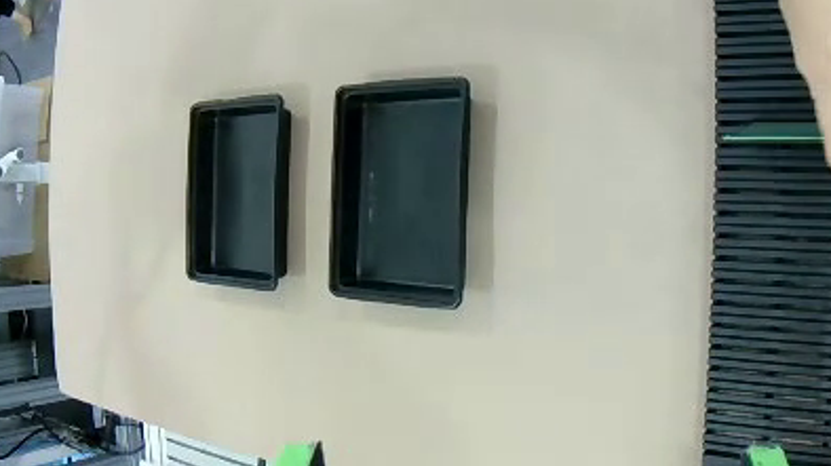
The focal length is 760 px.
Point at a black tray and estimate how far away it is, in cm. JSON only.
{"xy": [401, 133], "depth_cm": 66.2}
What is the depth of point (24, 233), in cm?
187.8
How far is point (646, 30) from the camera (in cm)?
55.5
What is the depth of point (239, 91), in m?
0.754
